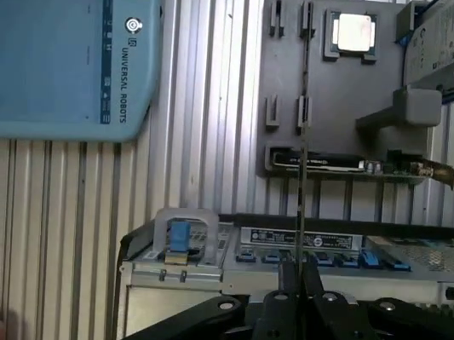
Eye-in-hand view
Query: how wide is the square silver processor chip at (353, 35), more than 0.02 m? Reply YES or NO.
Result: YES
